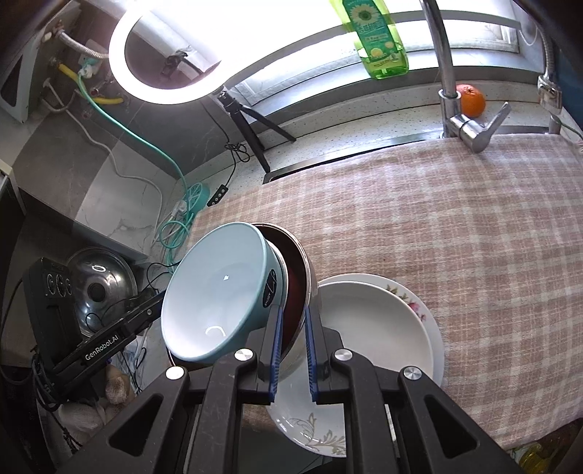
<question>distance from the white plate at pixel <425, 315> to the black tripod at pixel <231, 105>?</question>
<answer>46.8 cm.</answer>
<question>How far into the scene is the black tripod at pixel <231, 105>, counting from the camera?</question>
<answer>36.5 cm.</answer>
